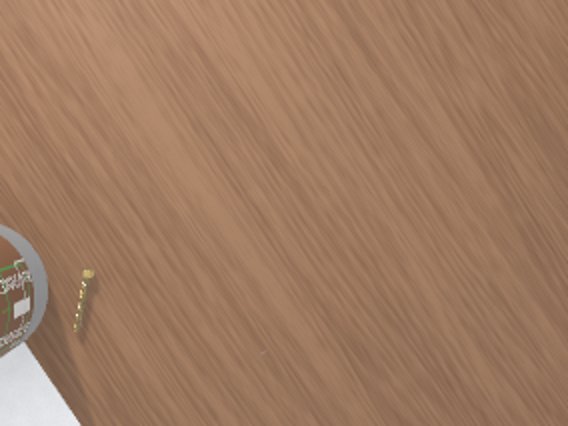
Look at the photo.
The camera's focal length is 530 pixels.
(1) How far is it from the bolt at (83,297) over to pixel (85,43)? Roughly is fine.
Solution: Approximately 11 centimeters.
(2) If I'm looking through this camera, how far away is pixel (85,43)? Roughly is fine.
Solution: Approximately 23 centimeters.
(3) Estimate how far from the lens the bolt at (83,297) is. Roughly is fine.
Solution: Approximately 23 centimeters.
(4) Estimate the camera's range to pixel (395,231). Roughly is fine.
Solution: Approximately 24 centimeters.
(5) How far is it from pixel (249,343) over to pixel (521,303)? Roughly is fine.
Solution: Approximately 12 centimeters.
